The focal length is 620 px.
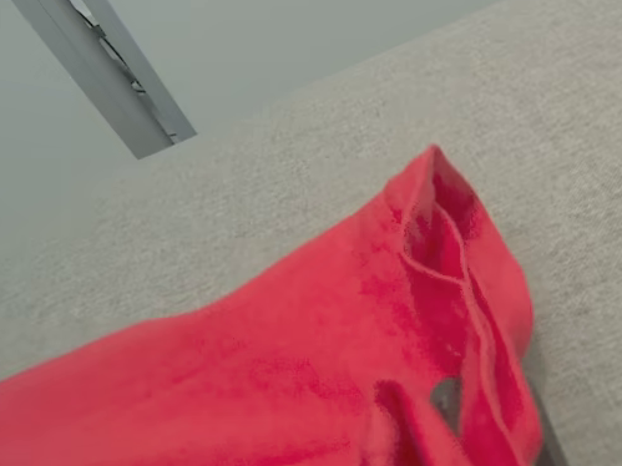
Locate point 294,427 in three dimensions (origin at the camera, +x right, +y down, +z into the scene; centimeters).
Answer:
(-0.3, 3.6, 11.4)

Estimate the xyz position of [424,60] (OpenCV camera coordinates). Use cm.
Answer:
(4.9, -7.3, 27.4)

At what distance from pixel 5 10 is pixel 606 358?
610 mm

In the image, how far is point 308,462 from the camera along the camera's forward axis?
10.8 cm

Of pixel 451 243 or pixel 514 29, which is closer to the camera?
pixel 451 243

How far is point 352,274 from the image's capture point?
0.137 metres

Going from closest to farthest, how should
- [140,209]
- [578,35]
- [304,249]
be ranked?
[304,249] < [578,35] < [140,209]

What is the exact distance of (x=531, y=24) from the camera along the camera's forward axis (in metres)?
0.254

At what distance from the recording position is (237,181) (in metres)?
0.242

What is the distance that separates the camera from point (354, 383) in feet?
0.381

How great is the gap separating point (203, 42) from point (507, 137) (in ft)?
1.543

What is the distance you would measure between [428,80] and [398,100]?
1.7cm

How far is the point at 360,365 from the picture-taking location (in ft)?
0.389

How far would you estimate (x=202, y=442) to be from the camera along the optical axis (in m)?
0.119

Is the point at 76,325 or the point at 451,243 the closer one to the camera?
the point at 451,243

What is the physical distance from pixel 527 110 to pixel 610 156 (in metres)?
0.043

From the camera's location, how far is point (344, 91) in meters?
0.286

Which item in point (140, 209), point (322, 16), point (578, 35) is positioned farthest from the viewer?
point (322, 16)

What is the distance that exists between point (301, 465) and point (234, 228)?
0.362ft

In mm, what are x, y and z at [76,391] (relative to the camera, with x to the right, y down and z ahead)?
(-51, 36, 150)

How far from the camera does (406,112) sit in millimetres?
229

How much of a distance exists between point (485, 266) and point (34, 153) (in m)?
0.616

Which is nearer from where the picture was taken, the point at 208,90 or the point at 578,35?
the point at 578,35
